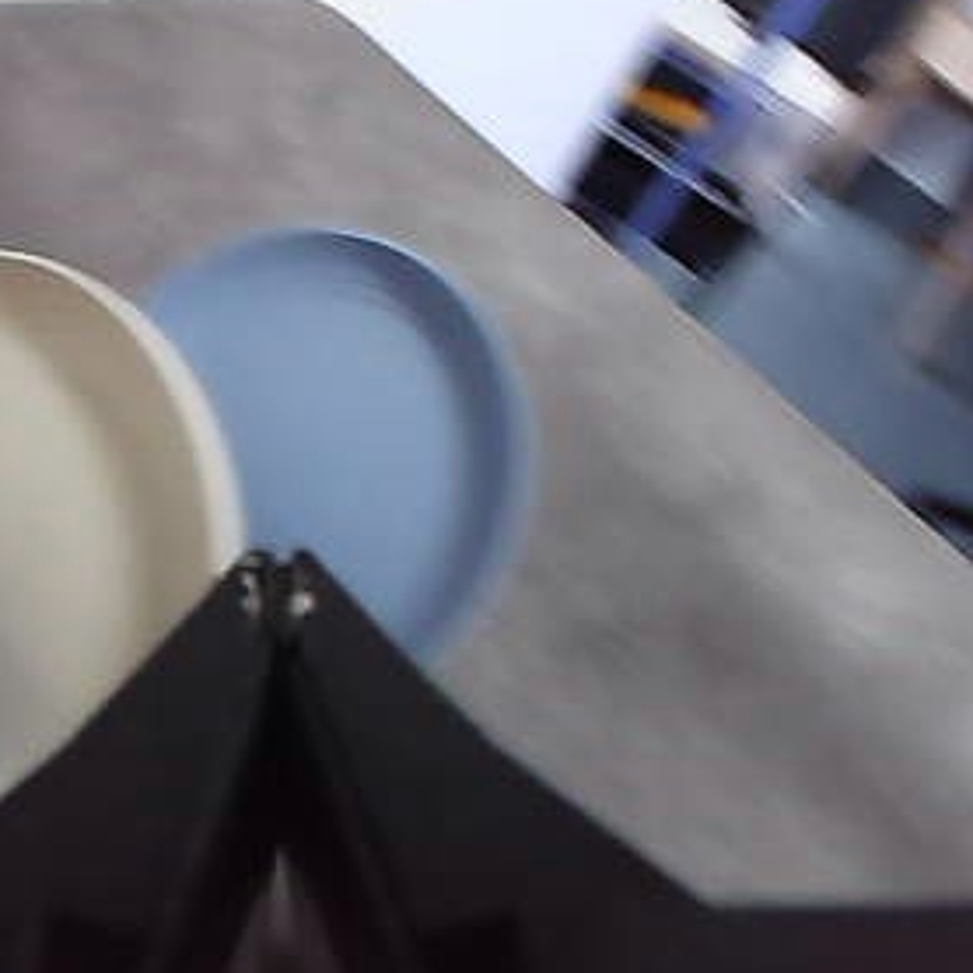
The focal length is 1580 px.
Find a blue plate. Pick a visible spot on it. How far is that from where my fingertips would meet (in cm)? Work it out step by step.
Where the fingertips would meet: pixel (273, 607), depth ≈ 13.3 cm
Blue plate: pixel (362, 386), depth ≈ 64.6 cm
Forward = object depth − fingertip depth = 64.6 − 13.3 = 51.3 cm
Right of the fingertips ≈ 3.6 cm
Down from the fingertips ≈ 1.4 cm
Total distance = √(forward² + right² + down²) = √(51.3² + 3.6² + 1.4²) = 51.4 cm
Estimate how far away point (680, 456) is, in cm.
93.3
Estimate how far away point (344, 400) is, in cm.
64.7
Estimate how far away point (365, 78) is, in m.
1.160
